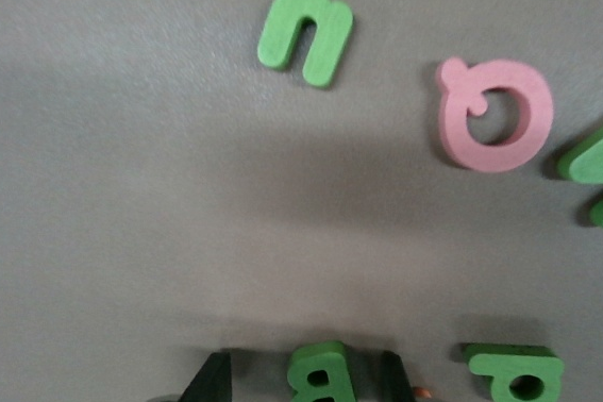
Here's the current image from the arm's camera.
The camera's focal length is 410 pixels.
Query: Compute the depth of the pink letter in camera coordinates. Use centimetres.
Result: 12.1 cm
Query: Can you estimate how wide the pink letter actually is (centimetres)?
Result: 3.3 cm
